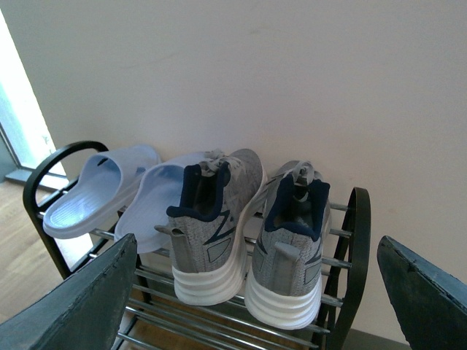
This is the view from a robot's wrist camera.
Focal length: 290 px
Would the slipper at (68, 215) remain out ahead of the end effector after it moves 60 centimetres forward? no
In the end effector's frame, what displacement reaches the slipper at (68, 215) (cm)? Shift 25.0 centimetres to the left, 18.8 centimetres down and 26.1 centimetres forward.
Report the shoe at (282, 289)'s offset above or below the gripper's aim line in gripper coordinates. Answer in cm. The up/down offset of the shoe at (282, 289) from the tool axis, in the gripper frame, is 15.4 centimetres down.
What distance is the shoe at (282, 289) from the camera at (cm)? 26.8 centimetres.
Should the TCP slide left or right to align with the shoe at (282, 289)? Right, I think.
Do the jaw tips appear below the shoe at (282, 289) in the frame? No.
